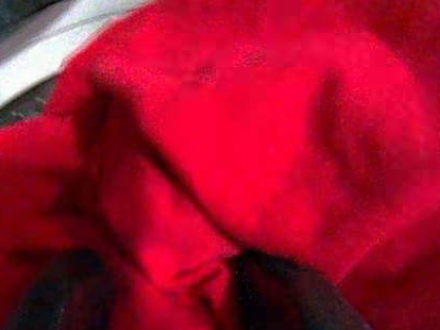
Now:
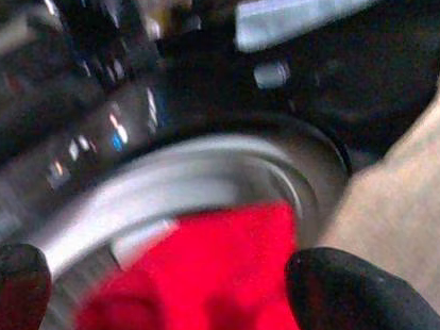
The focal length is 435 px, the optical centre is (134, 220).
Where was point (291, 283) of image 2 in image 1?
on the gripper
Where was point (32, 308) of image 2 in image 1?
on the gripper
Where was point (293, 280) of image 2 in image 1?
on the gripper
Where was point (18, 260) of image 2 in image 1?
on the gripper
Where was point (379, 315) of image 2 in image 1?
on the gripper
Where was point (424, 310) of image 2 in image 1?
on the gripper
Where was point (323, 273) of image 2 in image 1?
on the gripper
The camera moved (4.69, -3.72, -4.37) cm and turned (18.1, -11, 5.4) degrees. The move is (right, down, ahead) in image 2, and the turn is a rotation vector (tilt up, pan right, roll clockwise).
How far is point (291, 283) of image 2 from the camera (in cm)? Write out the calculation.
In image 1: it moves with the camera, so can't triangulate
Depth: about 10.5 cm
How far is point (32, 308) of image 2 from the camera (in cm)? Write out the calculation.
In image 1: it moves with the camera, so can't triangulate
Depth: about 9.5 cm
